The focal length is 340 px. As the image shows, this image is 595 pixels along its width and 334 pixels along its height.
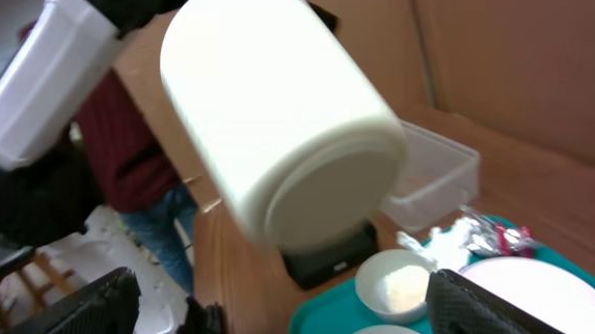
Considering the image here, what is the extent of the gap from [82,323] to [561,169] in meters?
0.813

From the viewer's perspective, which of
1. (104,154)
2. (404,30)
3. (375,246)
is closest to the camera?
(375,246)

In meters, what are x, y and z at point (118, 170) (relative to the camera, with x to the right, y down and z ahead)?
(-0.511, 0.010, 0.939)

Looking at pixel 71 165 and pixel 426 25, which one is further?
pixel 426 25

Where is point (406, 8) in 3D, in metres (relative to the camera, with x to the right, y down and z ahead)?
(0.316, -0.460, 0.981)

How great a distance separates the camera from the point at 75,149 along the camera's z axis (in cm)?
36.8

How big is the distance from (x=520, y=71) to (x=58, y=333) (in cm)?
84.4

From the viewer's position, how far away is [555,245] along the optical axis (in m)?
0.541

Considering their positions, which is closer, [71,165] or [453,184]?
[71,165]

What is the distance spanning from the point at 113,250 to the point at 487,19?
2.690 feet

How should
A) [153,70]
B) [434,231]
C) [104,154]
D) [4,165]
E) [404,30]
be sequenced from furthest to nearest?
[404,30]
[104,154]
[153,70]
[434,231]
[4,165]

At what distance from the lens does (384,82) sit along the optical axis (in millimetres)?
1055

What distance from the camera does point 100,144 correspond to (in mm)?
899

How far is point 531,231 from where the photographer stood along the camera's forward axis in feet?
1.880

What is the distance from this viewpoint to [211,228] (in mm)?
919

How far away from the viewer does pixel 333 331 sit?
1.777ft

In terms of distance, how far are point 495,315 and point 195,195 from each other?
1.011 m

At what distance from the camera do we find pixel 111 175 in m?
0.935

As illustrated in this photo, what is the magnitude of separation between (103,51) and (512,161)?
2.539ft

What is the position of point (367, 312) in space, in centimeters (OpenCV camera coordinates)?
(11.1, 23.5, 55.0)

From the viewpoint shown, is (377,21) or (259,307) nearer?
(259,307)

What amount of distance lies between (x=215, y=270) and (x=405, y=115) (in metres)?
0.727

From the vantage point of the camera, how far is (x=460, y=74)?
2.906 feet
